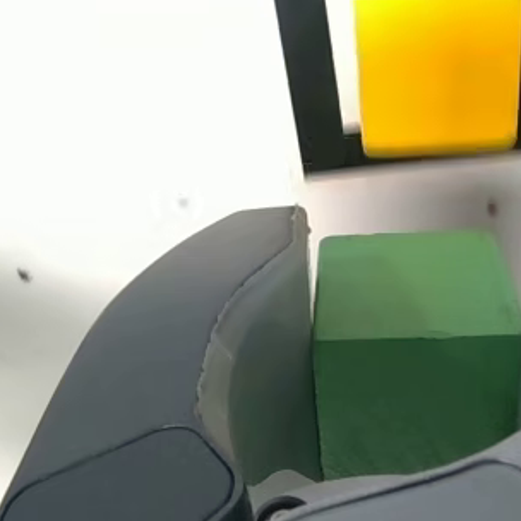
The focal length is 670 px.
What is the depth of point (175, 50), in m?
0.251
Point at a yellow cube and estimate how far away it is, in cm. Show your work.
Position in the image: (439, 38)
Edge pixels: (359, 67), (520, 58)
Size in the image = sqrt((520 - 359)**2 + (67 - 58)**2) = 161 px
Actual size ~ 4.1 cm
Depth = focal length * actual size / size in the image = 670 * 4.1 / 161 = 17.1 cm
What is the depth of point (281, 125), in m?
0.261
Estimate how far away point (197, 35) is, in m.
0.248
